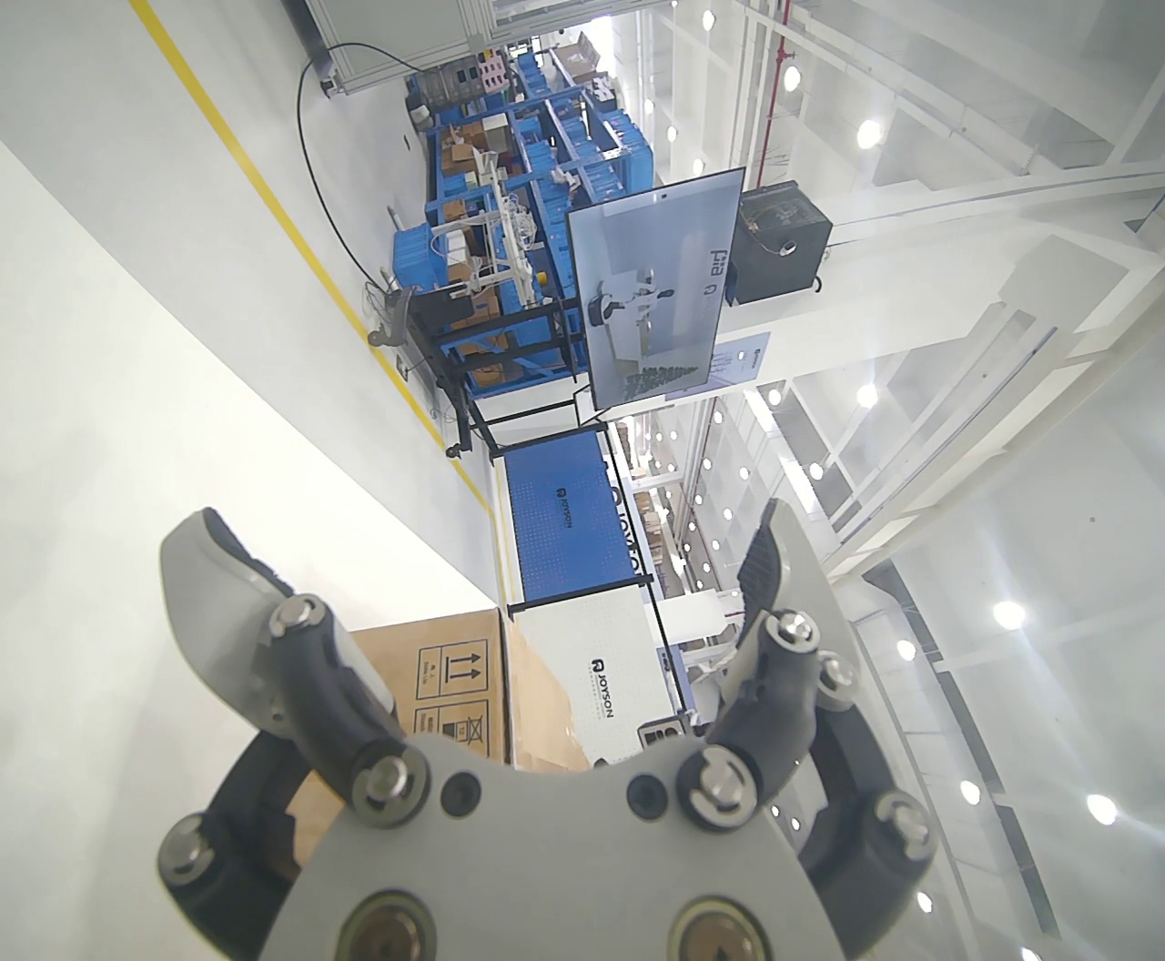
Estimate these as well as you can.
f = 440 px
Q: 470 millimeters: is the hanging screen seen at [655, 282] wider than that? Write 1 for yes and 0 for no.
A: 1
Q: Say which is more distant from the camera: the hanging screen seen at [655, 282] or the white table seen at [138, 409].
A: the hanging screen
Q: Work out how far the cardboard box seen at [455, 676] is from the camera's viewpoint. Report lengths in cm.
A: 27.9 centimeters
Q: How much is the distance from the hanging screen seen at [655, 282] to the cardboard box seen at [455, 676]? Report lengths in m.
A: 2.475 meters
